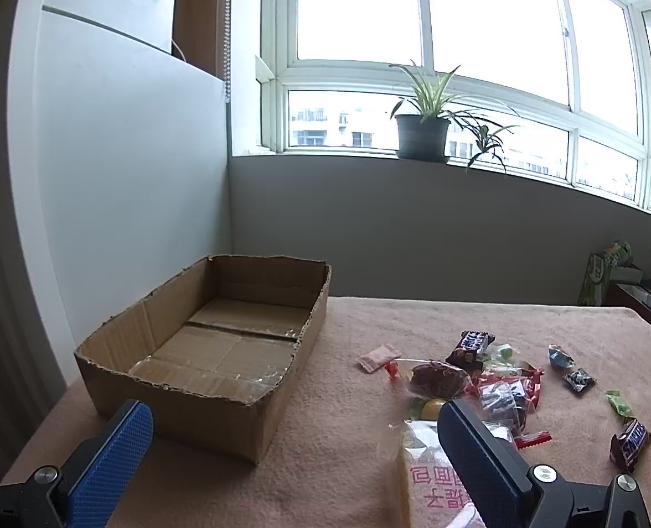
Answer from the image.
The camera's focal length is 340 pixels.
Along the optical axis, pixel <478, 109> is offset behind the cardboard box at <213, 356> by 110.6 centimeters.
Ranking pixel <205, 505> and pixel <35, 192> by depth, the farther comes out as pixel <35, 192>.
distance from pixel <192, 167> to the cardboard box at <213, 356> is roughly 41.8 centimeters
